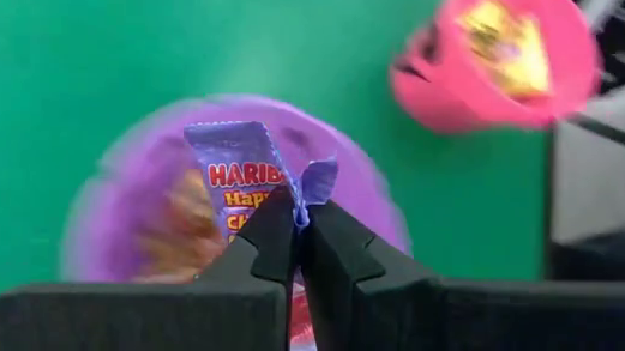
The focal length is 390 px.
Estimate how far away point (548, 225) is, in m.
0.425
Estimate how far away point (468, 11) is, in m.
0.332
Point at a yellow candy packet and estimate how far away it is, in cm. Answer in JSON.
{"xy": [504, 37], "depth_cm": 32.8}
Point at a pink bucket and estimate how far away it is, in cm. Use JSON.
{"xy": [445, 91], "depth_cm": 35.3}
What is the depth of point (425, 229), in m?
0.387
